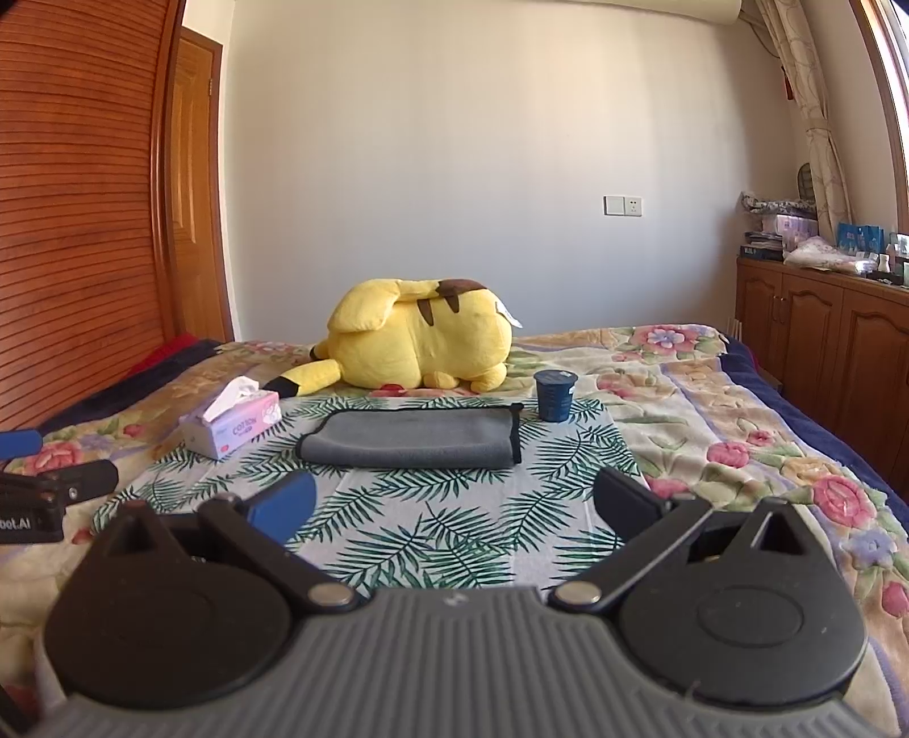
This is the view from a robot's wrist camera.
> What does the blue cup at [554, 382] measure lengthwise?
about 0.079 m
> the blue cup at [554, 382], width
about 0.053 m
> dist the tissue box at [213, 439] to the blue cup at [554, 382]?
about 0.495 m
